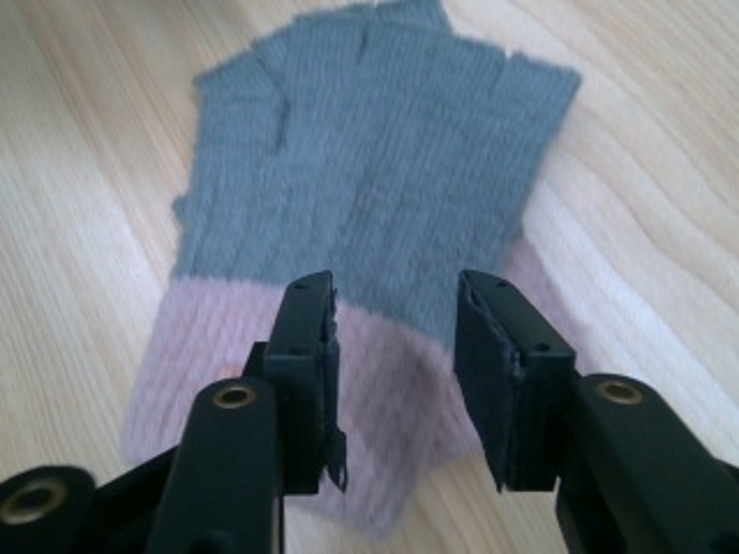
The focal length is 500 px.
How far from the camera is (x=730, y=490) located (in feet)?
0.17

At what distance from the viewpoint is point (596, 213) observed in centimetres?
16.5

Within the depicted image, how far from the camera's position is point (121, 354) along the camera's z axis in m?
0.16

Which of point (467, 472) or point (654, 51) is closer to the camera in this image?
point (467, 472)

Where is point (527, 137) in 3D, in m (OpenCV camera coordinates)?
(0.050, -0.044, 0.161)

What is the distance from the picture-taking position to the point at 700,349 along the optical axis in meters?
0.15

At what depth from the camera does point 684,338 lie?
155 millimetres

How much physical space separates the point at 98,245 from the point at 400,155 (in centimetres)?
10.8

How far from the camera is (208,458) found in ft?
0.18

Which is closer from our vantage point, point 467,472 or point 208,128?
point 467,472

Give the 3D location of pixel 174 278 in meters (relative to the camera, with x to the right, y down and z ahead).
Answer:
(-0.063, 0.000, 0.159)

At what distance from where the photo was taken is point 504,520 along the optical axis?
0.475 ft

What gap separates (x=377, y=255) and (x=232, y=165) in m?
0.06

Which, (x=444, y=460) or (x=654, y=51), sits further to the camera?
(x=654, y=51)

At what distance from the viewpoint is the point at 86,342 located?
16.2cm

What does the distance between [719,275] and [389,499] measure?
0.12 m

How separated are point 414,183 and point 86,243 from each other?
0.11 m
